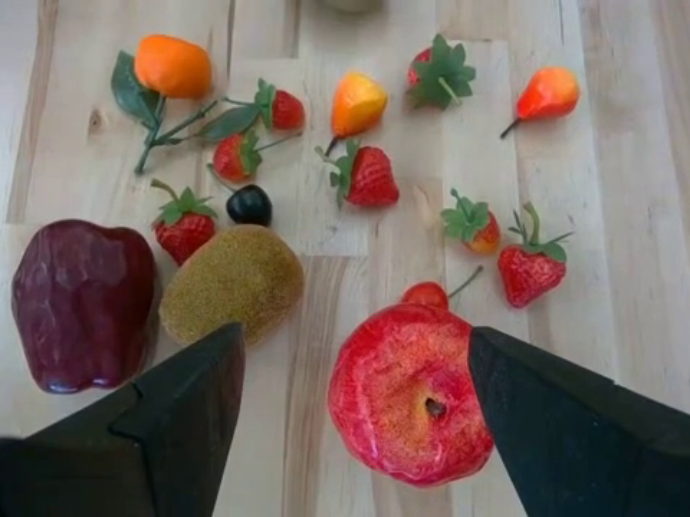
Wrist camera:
Q: Which sideways direction should the gripper take to stay clear of the dark cherry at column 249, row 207?
A: right
Q: the spot where the large magenta-red fruit at column 403, row 399 is: what camera-relative move (left/right, up/down, forward/back) gets the dark maroon apple at column 84, row 282 there? [centimeters] Positive means left and down and forward.
A: [-14, 5, -2]
Q: The brown kiwi is where the large magenta-red fruit at column 403, row 399 has to end up. Which way does it move, left or right?
A: left
Q: In the camera image, is the large magenta-red fruit at column 403, row 399 up or down from the dark cherry?
A: down
Q: vertically in the picture, does the large magenta-red fruit at column 403, row 399 go down or up to reach the brown kiwi?
A: up
